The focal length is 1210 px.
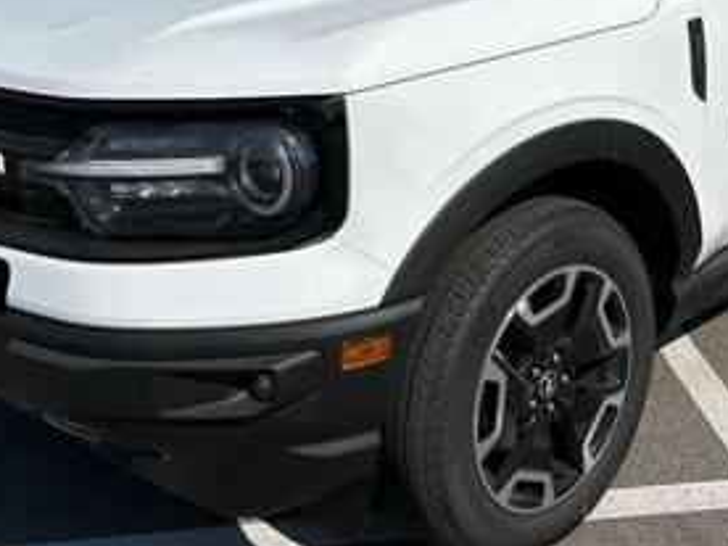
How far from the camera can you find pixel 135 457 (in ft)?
8.00

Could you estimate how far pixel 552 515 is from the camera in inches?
112

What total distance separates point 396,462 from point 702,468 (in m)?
1.16

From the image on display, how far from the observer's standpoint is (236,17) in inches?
96.1

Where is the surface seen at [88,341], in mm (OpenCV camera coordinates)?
(-488, 118, 2255)

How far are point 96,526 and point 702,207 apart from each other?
1.70 meters

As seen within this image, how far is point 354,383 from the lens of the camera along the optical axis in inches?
91.1

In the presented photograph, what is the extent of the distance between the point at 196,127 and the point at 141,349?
405 mm

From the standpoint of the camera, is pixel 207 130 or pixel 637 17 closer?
pixel 207 130

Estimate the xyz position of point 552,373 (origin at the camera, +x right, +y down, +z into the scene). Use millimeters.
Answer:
(431, 227, 2766)

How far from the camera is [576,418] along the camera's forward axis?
2879mm

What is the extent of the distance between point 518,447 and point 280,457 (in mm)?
661

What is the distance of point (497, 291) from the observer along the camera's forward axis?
8.10ft

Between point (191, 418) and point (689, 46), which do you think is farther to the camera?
point (689, 46)

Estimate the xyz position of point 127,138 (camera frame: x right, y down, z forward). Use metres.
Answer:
(-0.42, -0.25, 2.23)

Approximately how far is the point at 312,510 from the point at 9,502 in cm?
104

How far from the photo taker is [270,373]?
2229 mm

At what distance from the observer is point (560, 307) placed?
8.94ft

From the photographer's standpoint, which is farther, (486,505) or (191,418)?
(486,505)

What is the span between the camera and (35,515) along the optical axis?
3192 mm

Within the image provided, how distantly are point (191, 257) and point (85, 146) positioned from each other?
11.1 inches
